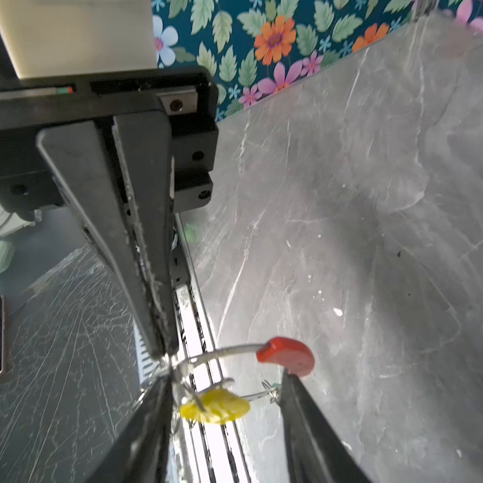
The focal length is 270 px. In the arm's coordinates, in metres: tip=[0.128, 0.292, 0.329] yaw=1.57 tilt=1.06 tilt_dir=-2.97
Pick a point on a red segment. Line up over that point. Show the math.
Red segment: at (286, 355)
Going straight down, the gripper lands at: (296, 408)
Offset right in the image ~ 0.020 m (measured in the arm's xy plane; from this camera angle, the point appears left of the landing spot)
Offset up in the image ~ 0.014 m
Image right, in the arm's axes = (cos(yaw), sin(yaw)) = (cos(1.57), sin(1.57)) = (0.001, 1.000)
Image up, in the arm's axes = (-sin(yaw), cos(yaw)) = (-1.000, 0.001)
Move = offset right * image right + offset up * image up = 0.020 * (0.001, 1.000) + 0.014 * (-1.000, 0.001) = (-0.014, 0.020) m
New position = tip + move = (0.128, 0.292) + (-0.014, 0.020) = (0.114, 0.312) m
Length of the move = sqrt((-0.014)**2 + 0.020**2) = 0.024 m
Already lined up (within 0.02 m)? 0.024 >= 0.02, so no
